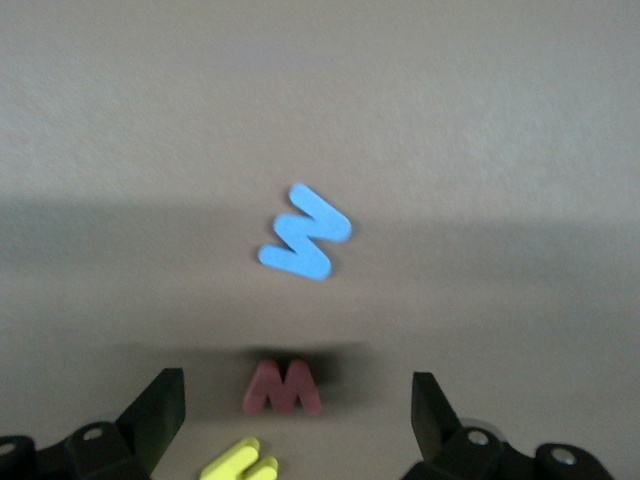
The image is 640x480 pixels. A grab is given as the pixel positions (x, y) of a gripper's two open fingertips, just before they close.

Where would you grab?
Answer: [[216, 383], [347, 383]]

